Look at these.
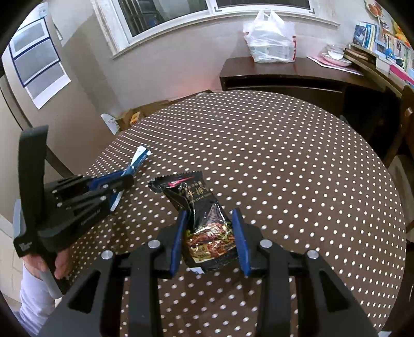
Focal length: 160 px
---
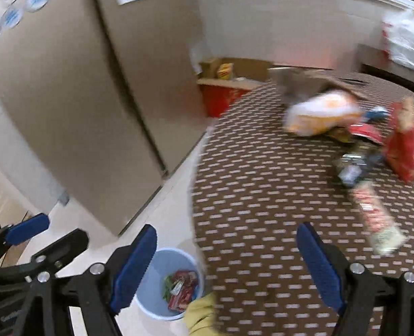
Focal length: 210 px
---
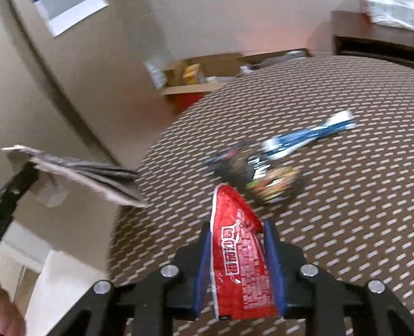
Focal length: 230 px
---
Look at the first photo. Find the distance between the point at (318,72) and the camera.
47.9 cm

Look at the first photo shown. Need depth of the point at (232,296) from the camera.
10.4 cm

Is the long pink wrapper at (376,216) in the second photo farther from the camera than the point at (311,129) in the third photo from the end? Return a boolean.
false

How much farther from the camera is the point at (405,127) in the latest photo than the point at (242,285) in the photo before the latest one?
4.0 cm

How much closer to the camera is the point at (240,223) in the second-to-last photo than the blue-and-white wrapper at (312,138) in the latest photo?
3.8 cm

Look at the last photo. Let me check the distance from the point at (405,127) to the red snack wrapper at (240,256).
24.3 cm

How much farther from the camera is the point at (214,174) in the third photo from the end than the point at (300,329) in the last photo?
7.2 cm

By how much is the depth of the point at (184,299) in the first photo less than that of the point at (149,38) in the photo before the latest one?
64.2 cm

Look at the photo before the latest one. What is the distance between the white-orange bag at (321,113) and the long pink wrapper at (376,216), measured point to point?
12.0 cm

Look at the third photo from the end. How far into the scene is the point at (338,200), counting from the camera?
12.6 cm

